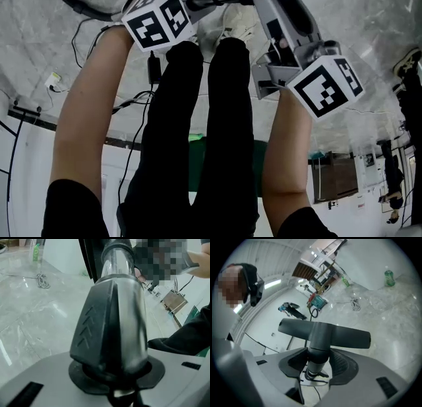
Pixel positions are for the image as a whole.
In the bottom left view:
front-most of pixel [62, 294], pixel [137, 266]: pixel [137, 266]
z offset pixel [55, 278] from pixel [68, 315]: 110 mm
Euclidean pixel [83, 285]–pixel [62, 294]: 257 mm
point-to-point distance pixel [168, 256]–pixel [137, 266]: 79 mm
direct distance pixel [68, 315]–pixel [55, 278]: 443 mm
